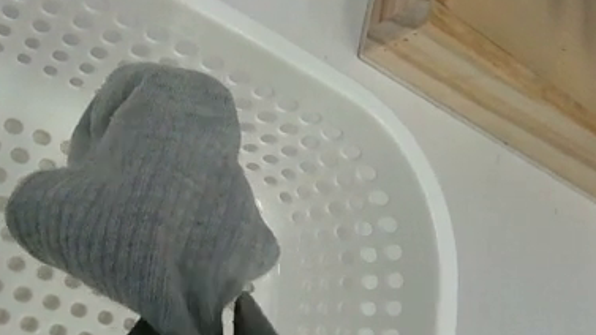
- gap fingertips the plain grey sock at (150, 217): 4 cm
